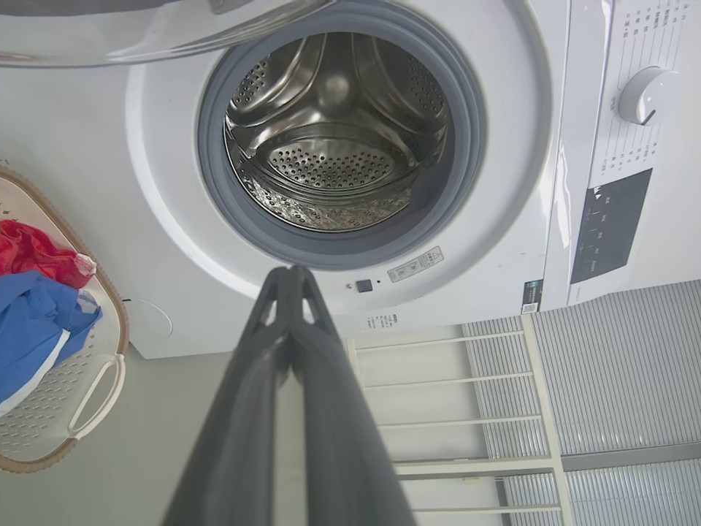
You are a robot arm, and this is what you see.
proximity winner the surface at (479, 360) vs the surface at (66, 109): The surface at (66, 109).
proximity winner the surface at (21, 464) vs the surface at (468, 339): The surface at (21, 464).
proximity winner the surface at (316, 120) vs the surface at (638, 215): The surface at (638, 215).
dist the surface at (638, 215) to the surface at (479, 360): 159.8 centimeters.
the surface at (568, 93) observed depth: 38.9 centimeters.
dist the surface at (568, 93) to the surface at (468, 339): 174.4 centimeters.
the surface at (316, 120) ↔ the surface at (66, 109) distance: 49.8 centimeters.
